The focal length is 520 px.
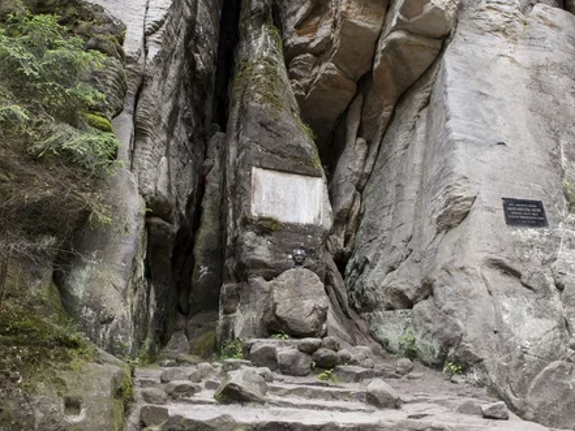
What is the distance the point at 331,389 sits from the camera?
6.94 meters

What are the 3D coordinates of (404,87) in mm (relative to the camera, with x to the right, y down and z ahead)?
(3008, -3268, 13364)

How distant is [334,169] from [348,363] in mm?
7791

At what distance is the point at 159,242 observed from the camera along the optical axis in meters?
11.7

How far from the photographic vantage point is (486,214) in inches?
368

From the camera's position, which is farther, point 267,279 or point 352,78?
point 352,78

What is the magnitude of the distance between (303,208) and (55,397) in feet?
25.4

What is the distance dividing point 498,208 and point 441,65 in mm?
4128

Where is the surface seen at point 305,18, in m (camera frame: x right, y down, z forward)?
(0.53, -5.65, 15.12)

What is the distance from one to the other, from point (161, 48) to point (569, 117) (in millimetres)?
9110

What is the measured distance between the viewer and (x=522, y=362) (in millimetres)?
7734

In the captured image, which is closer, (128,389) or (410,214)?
(128,389)

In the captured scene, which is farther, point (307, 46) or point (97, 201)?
point (307, 46)

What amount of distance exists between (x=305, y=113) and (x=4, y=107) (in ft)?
33.9

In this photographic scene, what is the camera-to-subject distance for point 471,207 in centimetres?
956

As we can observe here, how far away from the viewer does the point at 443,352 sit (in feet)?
29.3

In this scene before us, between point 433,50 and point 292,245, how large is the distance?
18.8 feet

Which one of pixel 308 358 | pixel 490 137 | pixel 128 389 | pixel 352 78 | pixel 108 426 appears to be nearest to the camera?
pixel 108 426

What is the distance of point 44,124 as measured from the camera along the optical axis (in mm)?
7067

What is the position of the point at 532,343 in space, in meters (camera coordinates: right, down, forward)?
(3.81, 1.98, 7.99)

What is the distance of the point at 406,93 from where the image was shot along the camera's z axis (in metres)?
13.4

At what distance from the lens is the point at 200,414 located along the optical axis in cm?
525

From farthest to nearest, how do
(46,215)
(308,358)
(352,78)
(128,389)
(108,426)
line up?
1. (352,78)
2. (308,358)
3. (46,215)
4. (128,389)
5. (108,426)
